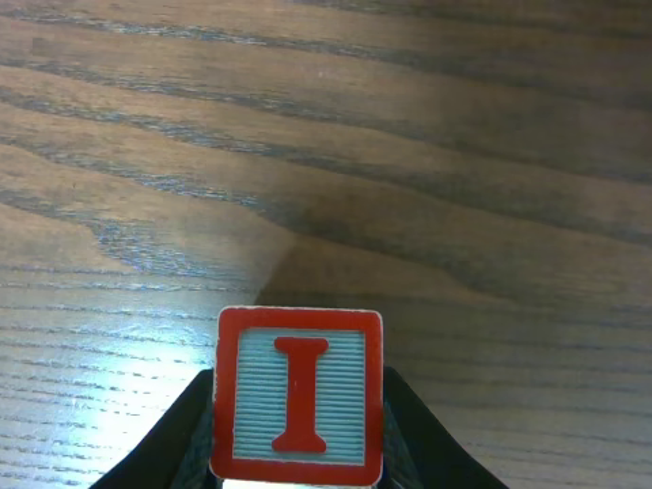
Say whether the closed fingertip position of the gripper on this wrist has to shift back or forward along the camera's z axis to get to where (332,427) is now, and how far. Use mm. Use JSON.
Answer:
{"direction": "back", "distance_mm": 17}

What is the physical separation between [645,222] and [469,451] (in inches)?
2.88

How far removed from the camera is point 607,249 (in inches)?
4.58

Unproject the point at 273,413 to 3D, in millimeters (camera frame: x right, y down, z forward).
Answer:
(-9, 30, 77)

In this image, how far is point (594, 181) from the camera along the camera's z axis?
0.116 meters

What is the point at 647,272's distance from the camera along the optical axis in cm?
11.7

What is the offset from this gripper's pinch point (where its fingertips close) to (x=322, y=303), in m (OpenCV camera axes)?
(0.007, -0.019, 0.020)

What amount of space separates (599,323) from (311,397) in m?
0.082

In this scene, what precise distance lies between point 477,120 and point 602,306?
0.057 m

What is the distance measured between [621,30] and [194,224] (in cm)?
11.8

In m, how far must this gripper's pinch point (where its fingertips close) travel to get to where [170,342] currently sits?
0.039

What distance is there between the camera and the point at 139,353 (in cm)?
11.3

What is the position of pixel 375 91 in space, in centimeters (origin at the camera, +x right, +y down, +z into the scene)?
(1.2, -3.9, 11.4)

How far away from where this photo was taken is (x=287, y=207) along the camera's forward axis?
0.372 feet

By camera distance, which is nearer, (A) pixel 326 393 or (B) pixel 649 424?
(A) pixel 326 393

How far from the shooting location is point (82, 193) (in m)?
0.112

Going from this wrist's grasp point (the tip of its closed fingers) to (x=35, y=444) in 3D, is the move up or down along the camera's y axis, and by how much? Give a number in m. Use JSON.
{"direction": "down", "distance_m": 0.020}

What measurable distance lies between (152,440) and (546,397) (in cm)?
9.8

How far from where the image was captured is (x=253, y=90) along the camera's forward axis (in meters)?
0.113

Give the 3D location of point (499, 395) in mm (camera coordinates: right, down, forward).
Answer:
(44, 39, 117)

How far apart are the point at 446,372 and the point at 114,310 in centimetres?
8.8

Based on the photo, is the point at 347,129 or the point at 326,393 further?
the point at 347,129

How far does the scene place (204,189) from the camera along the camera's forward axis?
0.370 feet

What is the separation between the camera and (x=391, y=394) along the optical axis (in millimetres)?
82
